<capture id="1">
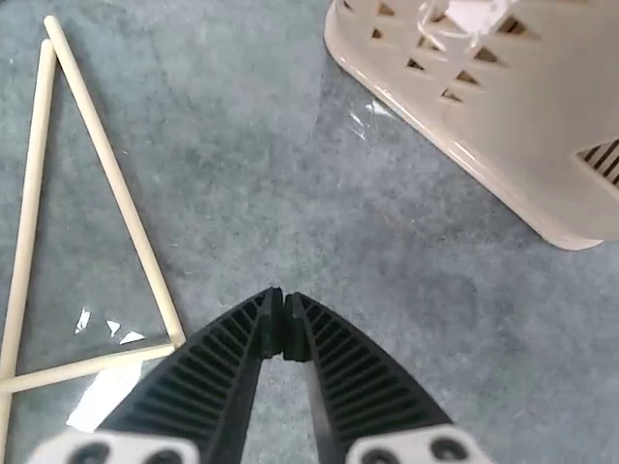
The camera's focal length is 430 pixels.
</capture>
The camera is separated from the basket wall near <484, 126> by 15 cm.
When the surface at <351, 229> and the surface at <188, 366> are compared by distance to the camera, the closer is the surface at <188, 366>.
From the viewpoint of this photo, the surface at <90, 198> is 18 cm away.
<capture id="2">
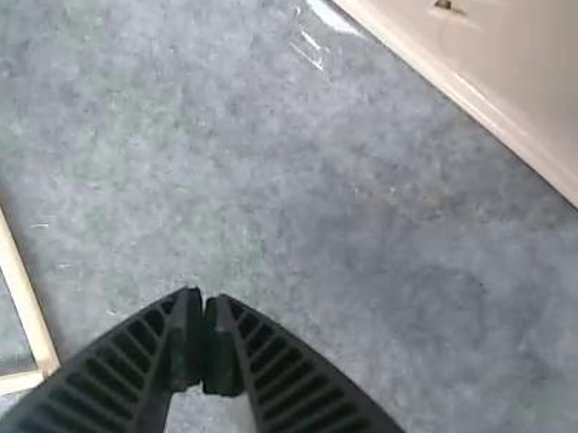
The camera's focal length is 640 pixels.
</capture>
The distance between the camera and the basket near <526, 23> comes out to 13 cm.
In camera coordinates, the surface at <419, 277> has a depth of 18 cm.
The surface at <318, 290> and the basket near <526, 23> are 9 cm apart.
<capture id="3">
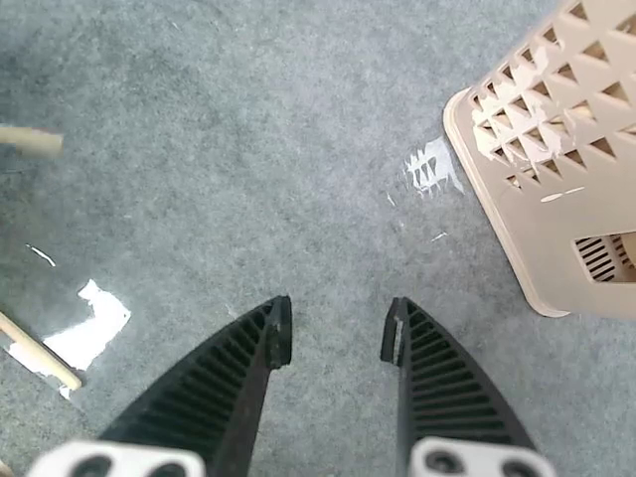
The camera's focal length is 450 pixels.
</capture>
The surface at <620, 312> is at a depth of 20 cm.
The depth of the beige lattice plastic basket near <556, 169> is 20 cm.
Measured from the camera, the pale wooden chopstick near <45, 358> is 22 cm away.
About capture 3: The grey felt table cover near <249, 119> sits 25 cm from the camera.
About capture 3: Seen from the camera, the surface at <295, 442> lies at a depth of 24 cm.
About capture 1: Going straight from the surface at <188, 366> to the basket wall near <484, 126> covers 12 cm.
